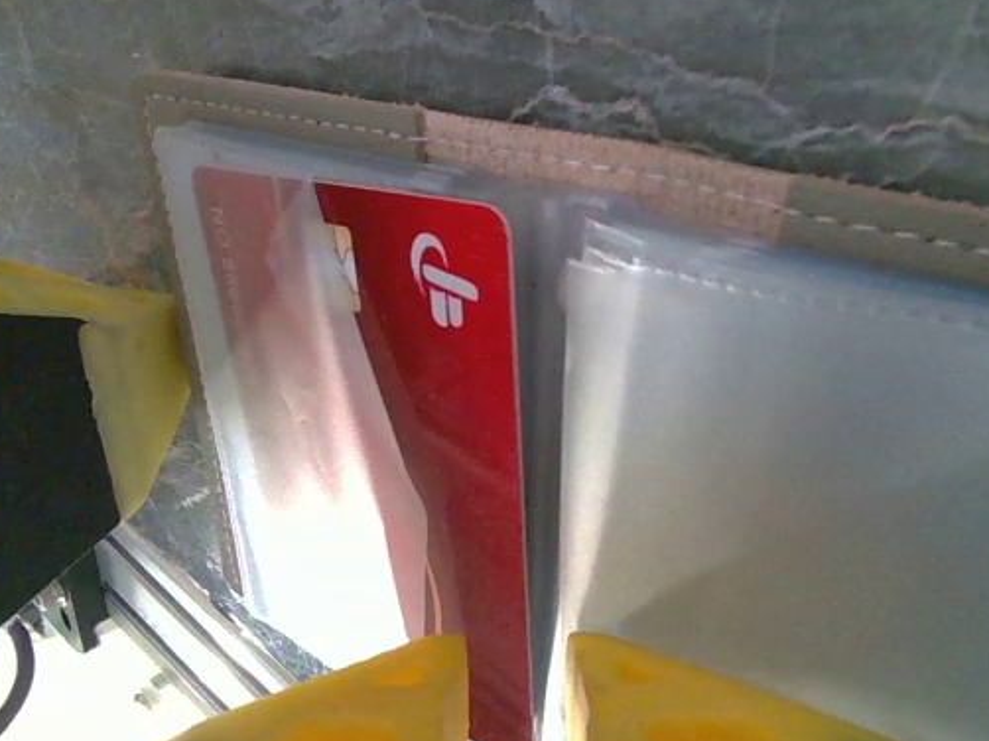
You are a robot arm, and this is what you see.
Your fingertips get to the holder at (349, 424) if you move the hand 0.03 m to the left, 0.01 m up and 0.03 m forward.
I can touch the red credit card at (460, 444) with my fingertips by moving 0.01 m to the left, 0.02 m up and 0.02 m forward.
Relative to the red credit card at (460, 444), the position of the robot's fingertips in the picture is lower.
